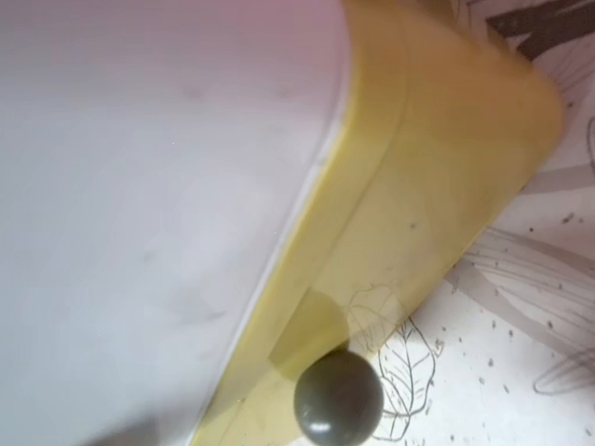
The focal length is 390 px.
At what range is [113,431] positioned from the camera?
0.284 ft

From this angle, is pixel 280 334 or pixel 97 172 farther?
pixel 280 334

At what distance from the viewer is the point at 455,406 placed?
0.12 meters

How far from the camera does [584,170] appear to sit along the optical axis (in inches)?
3.47

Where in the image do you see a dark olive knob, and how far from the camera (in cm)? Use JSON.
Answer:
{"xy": [339, 399], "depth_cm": 11.2}

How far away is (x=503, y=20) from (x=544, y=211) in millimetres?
51

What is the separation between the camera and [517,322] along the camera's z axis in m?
0.10

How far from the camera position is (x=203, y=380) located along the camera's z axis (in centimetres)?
8.9

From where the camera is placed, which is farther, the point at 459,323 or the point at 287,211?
the point at 459,323

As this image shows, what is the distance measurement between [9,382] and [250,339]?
0.04 metres

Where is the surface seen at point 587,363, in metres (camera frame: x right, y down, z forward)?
(0.076, 0.034, 0.088)

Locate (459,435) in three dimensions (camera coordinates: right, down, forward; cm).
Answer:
(5.6, 6.9, 12.3)

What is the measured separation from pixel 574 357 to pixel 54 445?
0.389 ft

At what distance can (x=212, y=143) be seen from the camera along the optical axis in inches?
1.95

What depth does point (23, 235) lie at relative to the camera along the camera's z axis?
0.05 meters

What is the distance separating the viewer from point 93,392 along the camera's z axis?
0.242ft

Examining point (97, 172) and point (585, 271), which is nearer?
point (97, 172)
